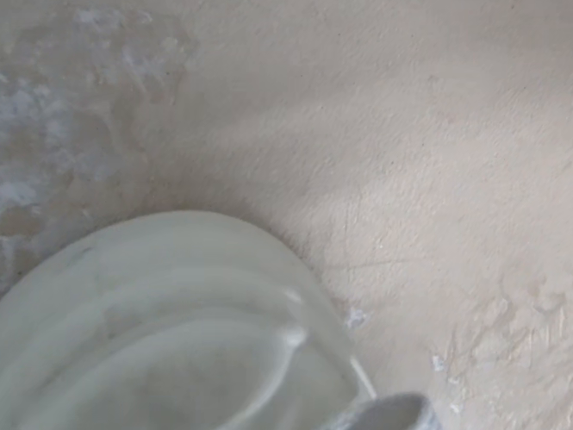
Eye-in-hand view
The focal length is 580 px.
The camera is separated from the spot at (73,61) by 159 millimeters.
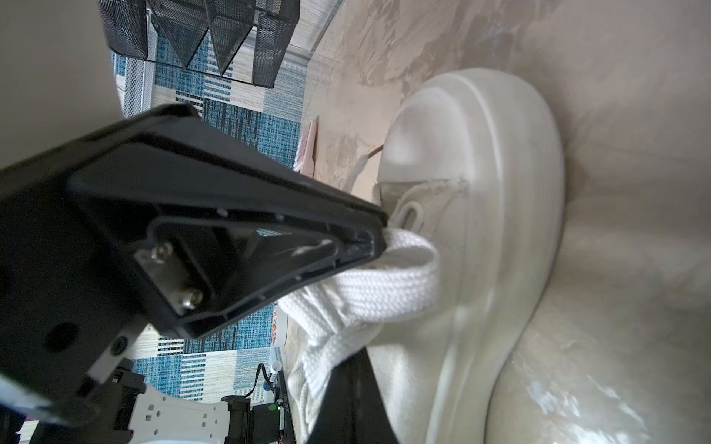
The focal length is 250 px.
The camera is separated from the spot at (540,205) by 92 millimeters.
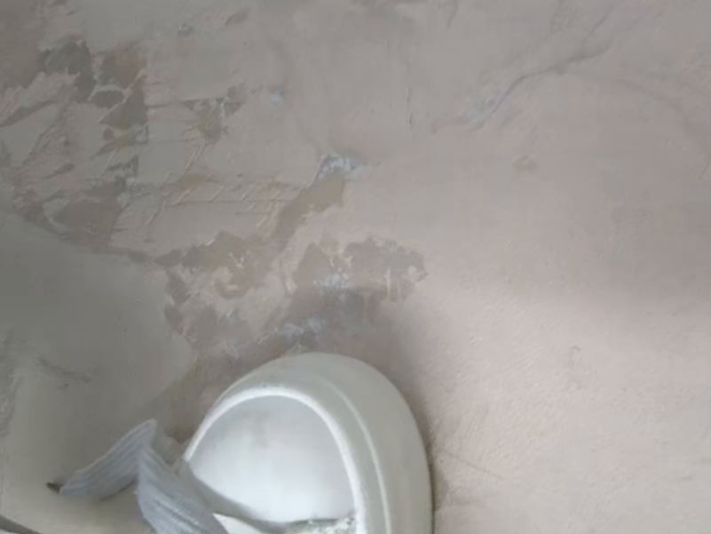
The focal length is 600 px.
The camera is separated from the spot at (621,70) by 228 millimeters.
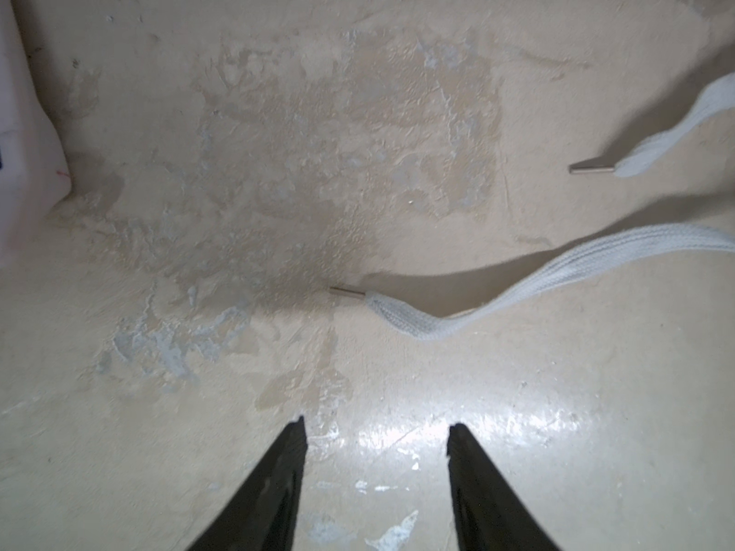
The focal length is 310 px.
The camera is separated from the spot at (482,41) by 140 millimeters.
